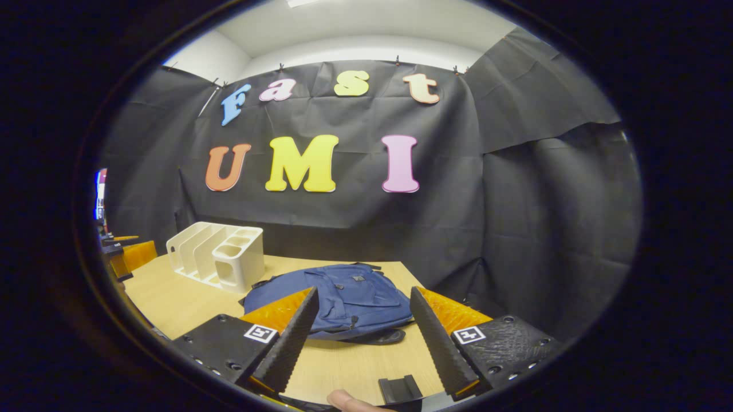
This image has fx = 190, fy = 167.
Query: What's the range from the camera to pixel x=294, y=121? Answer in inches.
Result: around 30.8 in
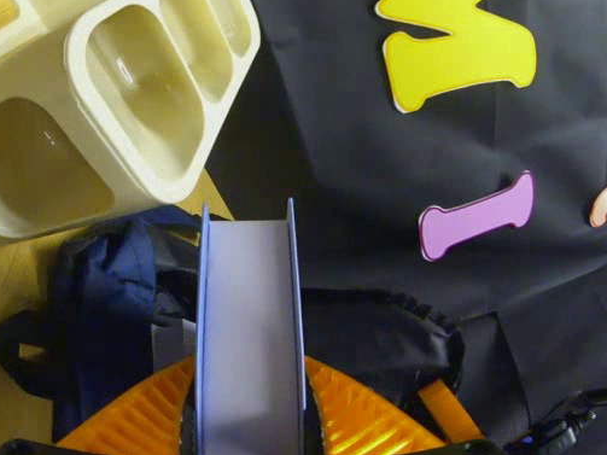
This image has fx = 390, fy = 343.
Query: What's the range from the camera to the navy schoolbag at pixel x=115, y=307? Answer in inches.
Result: around 10.1 in
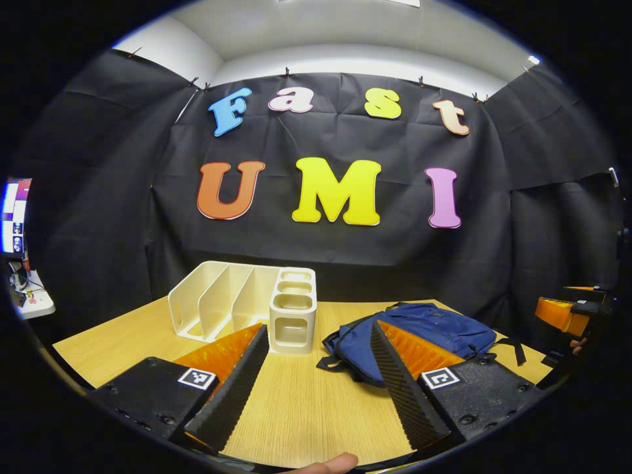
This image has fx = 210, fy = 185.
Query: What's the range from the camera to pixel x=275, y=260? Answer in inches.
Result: around 31.6 in
